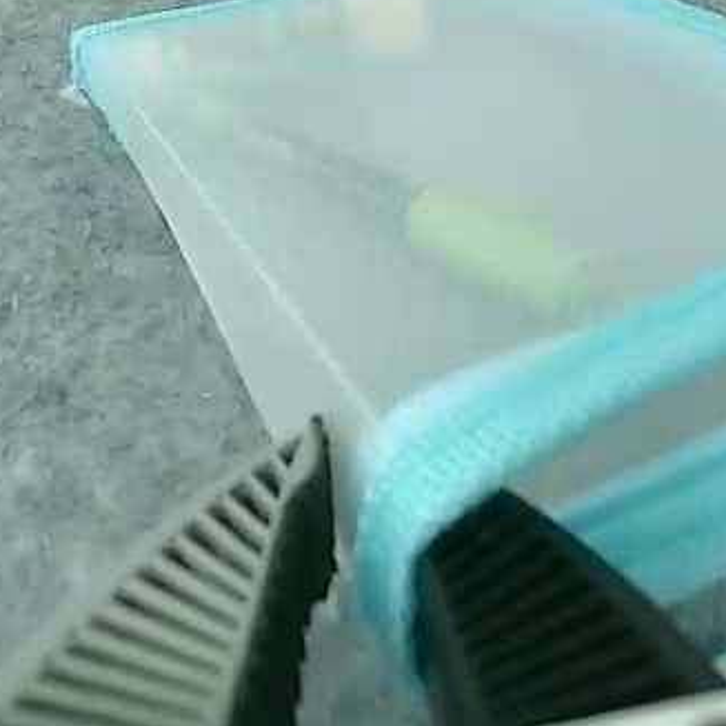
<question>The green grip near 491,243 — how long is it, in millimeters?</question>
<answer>about 39 millimeters</answer>
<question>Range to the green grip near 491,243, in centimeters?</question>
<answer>about 19.7 centimeters</answer>
